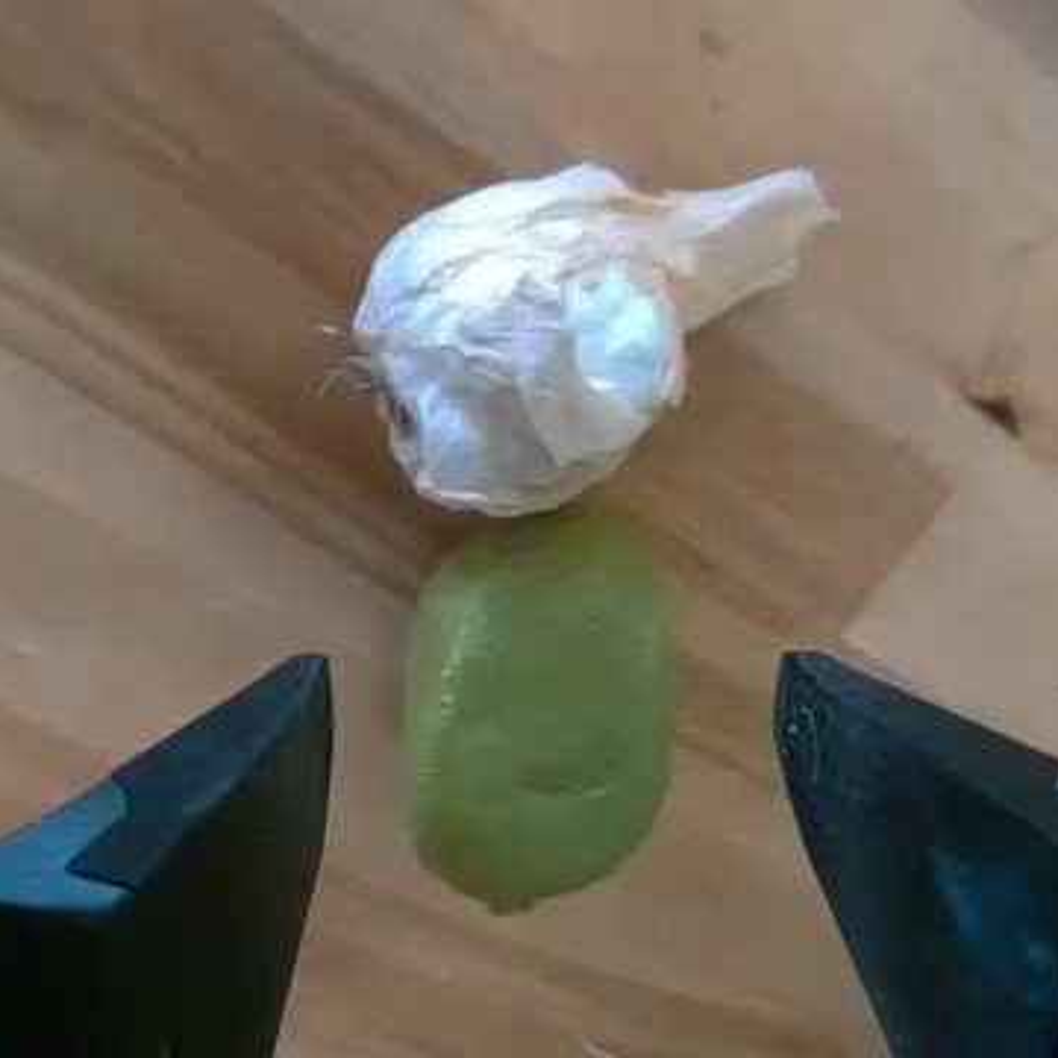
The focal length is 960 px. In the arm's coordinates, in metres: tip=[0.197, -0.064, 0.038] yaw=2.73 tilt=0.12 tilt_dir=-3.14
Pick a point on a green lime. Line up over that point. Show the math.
Green lime: at (539, 706)
Where the gripper would land: (543, 620)
Error right in the image: about -0.001 m
Error up in the image: about -0.011 m
Image right, in the arm's axes = (cos(yaw), sin(yaw)) = (cos(2.73), sin(2.73)) = (-0.916, 0.400)
Image up, in the arm's axes = (-sin(yaw), cos(yaw)) = (-0.400, -0.916)
Move = error right * image right + error up * image up = -0.001 * (-0.916, 0.400) + (-0.011) * (-0.400, -0.916) = (0.005, 0.010) m
Target = tip + move = (0.197, -0.064) + (0.005, 0.010) = (0.202, -0.054) m
Distance to move = sqrt(0.005^2 + 0.010^2) = 0.011 m
Lined up before the move (within 0.02 m)? 0.011 < 0.02, so yes
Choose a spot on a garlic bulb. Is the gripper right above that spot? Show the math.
Garlic bulb: at (539, 339)
Where the gripper would land: (543, 620)
Error right in the image: about -0.002 m
Error up in the image: about 0.038 m
Image right, in the arm's axes = (cos(yaw), sin(yaw)) = (cos(2.73), sin(2.73)) = (-0.916, 0.400)
Image up, in the arm's axes = (-sin(yaw), cos(yaw)) = (-0.400, -0.916)
Move = error right * image right + error up * image up = -0.002 * (-0.916, 0.400) + 0.038 * (-0.400, -0.916) = (-0.013, -0.036) m
Target = tip + move = (0.197, -0.064) + (-0.013, -0.036) = (0.184, -0.100) m
Distance to move = sqrt((-0.013)^2 + (-0.036)^2) = 0.038 m
Lined up (within 0.02 m)? 0.038 >= 0.02, so no
